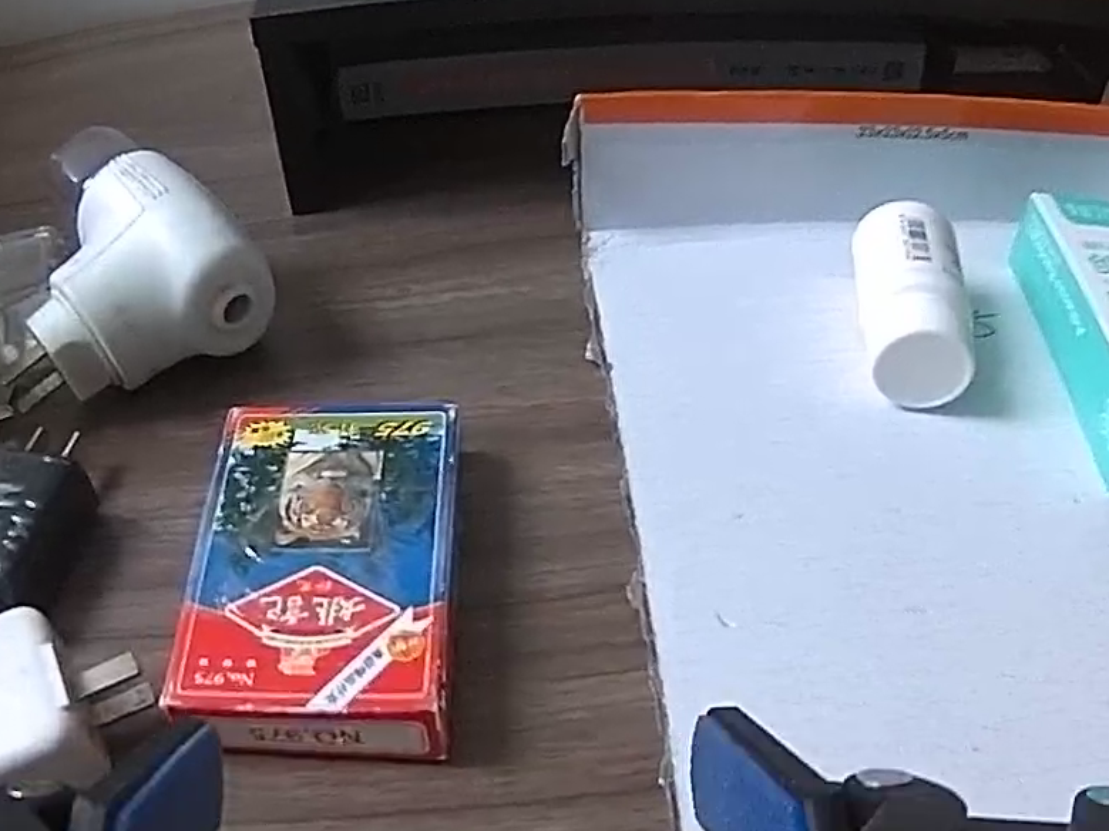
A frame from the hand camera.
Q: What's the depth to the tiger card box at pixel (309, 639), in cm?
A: The camera is 21.7 cm from the tiger card box at pixel (309, 639).
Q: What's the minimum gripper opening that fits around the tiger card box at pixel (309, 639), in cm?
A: Best guess: 5.8 cm.
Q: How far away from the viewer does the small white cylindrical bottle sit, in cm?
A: I'd estimate 25.5 cm.
